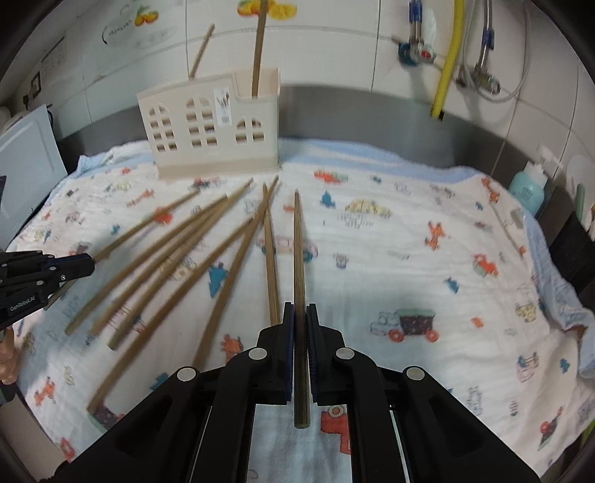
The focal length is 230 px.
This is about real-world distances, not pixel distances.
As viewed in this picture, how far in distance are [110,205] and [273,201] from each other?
260 millimetres

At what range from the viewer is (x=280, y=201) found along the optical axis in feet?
0.84

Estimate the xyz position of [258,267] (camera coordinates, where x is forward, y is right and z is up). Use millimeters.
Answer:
(192, -32, -12)

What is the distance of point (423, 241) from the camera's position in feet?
0.72

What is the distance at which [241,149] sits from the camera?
0.27m

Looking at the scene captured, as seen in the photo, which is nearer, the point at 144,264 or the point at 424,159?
the point at 144,264

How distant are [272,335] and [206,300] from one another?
9.8 cm

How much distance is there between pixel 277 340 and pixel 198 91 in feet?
0.91

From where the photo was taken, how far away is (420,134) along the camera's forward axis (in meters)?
0.33

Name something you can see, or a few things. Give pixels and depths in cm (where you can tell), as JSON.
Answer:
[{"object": "holder", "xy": [211, 126], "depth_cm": 24.3}, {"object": "teal soap bottle", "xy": [527, 183]}, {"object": "white board", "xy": [25, 155]}, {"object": "yellow hose", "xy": [453, 55]}]

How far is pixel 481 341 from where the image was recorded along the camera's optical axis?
139 mm

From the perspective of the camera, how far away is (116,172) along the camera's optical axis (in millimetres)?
333

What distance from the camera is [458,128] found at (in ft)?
0.98

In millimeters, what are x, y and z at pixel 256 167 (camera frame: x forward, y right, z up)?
(296, -55, 118)

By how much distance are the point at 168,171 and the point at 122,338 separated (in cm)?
25.1

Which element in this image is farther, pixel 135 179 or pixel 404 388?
pixel 135 179

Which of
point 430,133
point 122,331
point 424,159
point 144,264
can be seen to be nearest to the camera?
point 122,331

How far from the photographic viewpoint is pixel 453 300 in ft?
0.56
